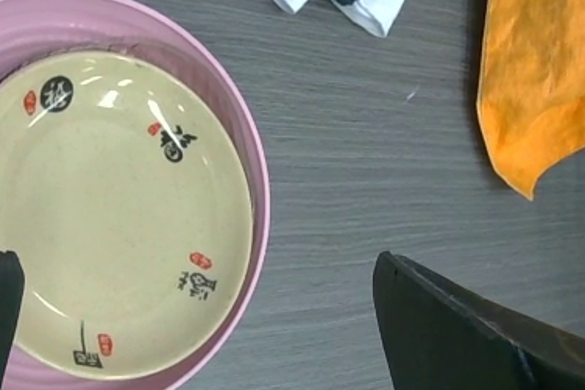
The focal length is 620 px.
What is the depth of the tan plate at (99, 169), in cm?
28.3
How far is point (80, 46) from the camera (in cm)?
28.9
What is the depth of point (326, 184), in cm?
38.5
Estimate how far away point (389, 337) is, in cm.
13.8
